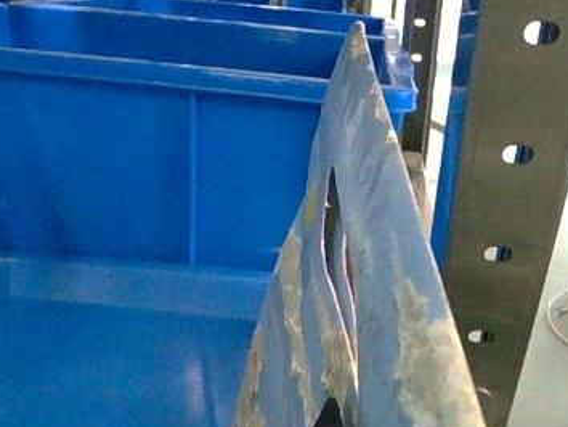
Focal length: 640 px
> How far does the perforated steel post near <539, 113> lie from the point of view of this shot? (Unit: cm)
25.6 centimetres.
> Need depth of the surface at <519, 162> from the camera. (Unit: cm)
26.6 centimetres.
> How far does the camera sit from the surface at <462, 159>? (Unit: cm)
27.0 centimetres.
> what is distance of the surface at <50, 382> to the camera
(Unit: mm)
394 millimetres.
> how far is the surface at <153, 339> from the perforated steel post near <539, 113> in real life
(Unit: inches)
11.6 inches.
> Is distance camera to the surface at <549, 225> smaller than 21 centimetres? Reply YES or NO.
NO.
